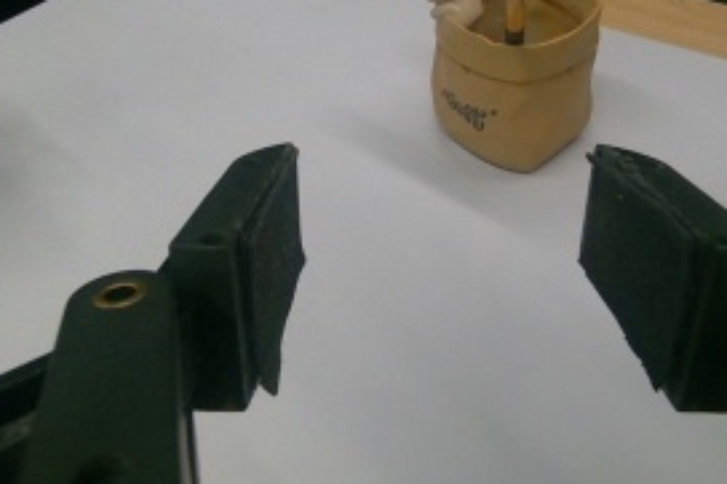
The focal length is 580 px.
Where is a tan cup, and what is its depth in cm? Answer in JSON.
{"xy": [509, 89], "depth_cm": 26.2}
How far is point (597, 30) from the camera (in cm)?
26.2
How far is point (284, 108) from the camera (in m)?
0.368
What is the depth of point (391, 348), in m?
0.241
